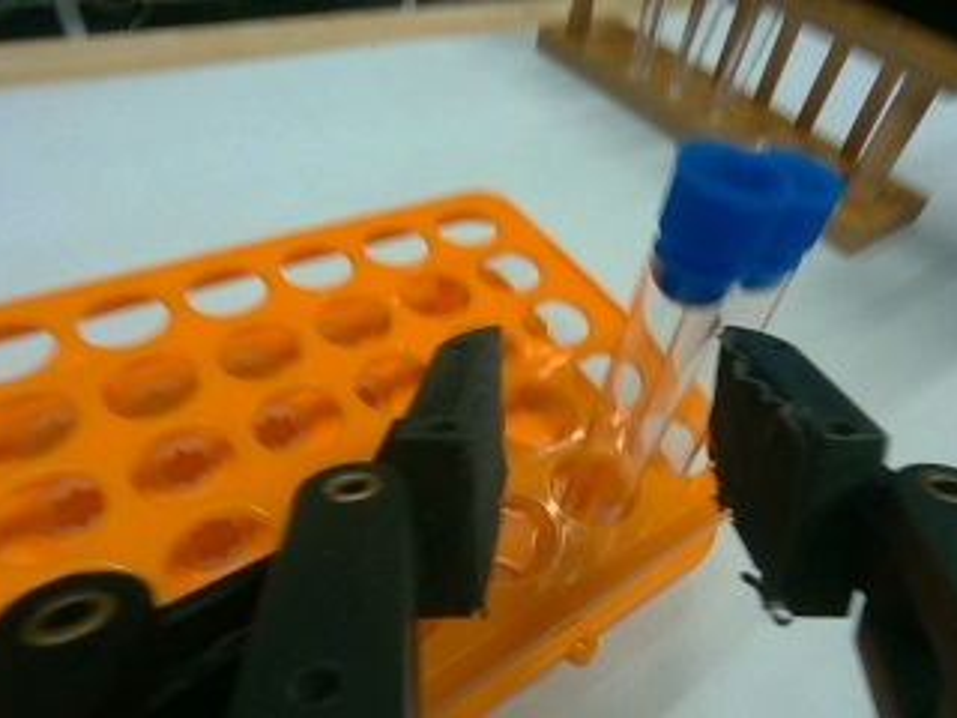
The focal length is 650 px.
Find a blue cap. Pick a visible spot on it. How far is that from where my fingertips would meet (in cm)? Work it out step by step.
Where the fingertips would meet: pixel (605, 403), depth ≈ 11.4 cm
Blue cap: pixel (728, 198), depth ≈ 8.2 cm
Ahead = object depth − fingertip depth = 8.2 − 11.4 = -3.2 cm
Right of the fingertips ≈ 1.3 cm
Down from the fingertips ≈ -2.8 cm
Distance = √(ahead² + right² + down²) = √((-3.2)² + 1.3² + (-2.8)²) = 4.4 cm
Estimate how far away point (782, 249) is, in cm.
10.1
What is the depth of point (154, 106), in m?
0.30
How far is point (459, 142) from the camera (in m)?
0.32
